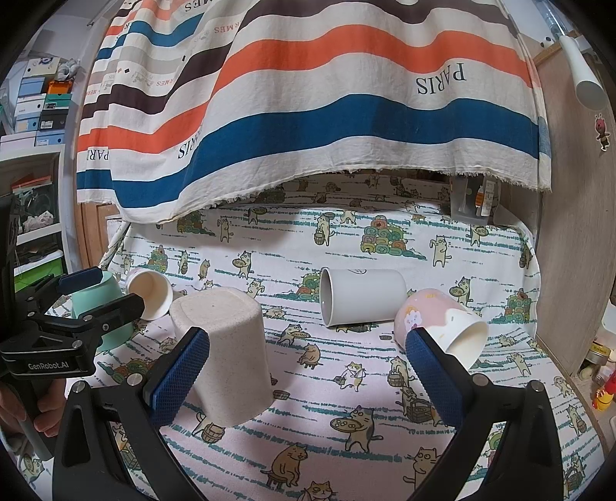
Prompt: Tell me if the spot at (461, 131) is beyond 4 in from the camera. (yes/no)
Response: Yes

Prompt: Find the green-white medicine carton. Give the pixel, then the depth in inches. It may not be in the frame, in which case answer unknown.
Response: unknown

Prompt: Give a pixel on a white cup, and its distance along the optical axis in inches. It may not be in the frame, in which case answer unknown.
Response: (362, 301), 11.4 in

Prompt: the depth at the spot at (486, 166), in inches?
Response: 9.4 in

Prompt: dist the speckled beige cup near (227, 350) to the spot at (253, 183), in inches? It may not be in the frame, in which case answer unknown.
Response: 9.2 in

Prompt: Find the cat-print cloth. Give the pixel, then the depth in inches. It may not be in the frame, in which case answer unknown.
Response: (347, 436), 5.9 in

